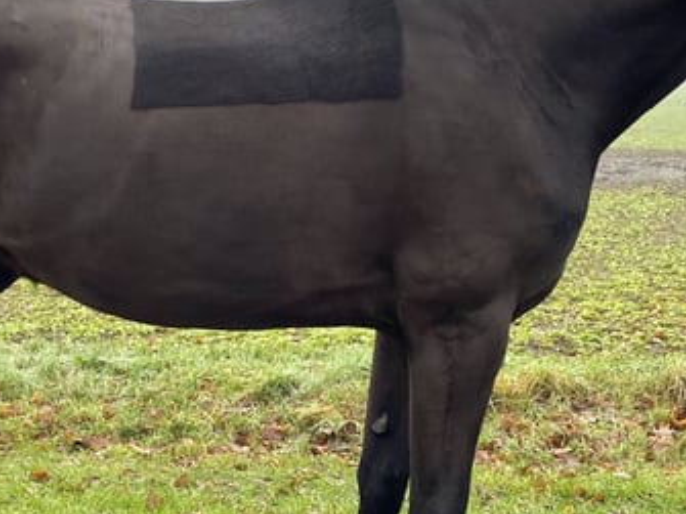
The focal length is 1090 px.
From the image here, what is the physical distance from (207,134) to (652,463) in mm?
4048

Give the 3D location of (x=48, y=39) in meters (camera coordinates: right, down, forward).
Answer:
(-0.91, -0.67, 3.33)

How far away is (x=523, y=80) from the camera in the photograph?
11.1 ft

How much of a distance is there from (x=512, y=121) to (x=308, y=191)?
655 millimetres

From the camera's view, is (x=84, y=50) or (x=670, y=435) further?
(x=670, y=435)

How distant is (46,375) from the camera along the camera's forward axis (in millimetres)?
7756

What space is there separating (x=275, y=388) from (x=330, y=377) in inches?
15.7

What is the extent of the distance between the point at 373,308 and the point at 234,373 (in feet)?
14.6

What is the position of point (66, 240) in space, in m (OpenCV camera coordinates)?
(-0.85, -0.05, 3.31)

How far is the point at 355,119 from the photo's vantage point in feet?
10.8

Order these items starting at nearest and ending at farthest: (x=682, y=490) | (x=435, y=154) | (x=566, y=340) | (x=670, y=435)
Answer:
1. (x=435, y=154)
2. (x=682, y=490)
3. (x=670, y=435)
4. (x=566, y=340)

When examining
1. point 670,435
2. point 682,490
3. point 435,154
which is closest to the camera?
point 435,154

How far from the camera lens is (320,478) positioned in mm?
5967

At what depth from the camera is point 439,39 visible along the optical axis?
3366 mm

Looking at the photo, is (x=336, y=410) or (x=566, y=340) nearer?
(x=336, y=410)

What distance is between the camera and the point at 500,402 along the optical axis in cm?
715

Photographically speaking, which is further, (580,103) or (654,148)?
(654,148)

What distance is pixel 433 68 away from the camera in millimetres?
3324

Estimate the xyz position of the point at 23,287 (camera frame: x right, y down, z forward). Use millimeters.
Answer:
(-3698, 354, 12469)

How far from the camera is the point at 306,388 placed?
24.1 ft

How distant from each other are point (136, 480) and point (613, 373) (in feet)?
11.1

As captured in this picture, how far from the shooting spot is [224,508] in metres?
5.42

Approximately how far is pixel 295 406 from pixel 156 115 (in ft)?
13.6
